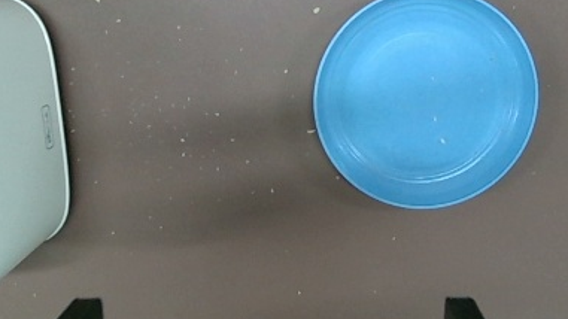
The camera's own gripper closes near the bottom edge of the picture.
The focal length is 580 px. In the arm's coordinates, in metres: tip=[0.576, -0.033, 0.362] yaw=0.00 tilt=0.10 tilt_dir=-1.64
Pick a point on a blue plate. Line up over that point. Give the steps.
Blue plate: at (428, 85)
Going straight down, the gripper lands at: (303, 83)
Offset right in the picture ~ 0.114 m
Offset up in the picture ~ -0.004 m
Picture right, in the arm's axes = (cos(yaw), sin(yaw)) = (cos(0.00), sin(0.00)) = (1.000, 0.000)
Picture up, in the arm's axes = (-sin(yaw), cos(yaw)) = (0.000, 1.000)
Move = offset right * picture right + offset up * picture up = 0.114 * (1.000, 0.000) + (-0.004) * (0.000, 1.000) = (0.114, -0.004) m
Goal = tip + move = (0.576, -0.033) + (0.114, -0.004) = (0.690, -0.037) m
Distance to move = sqrt(0.114**2 + (-0.004)**2) = 0.114 m
Lined up already (within 0.02 m)? 0.114 >= 0.02, so no
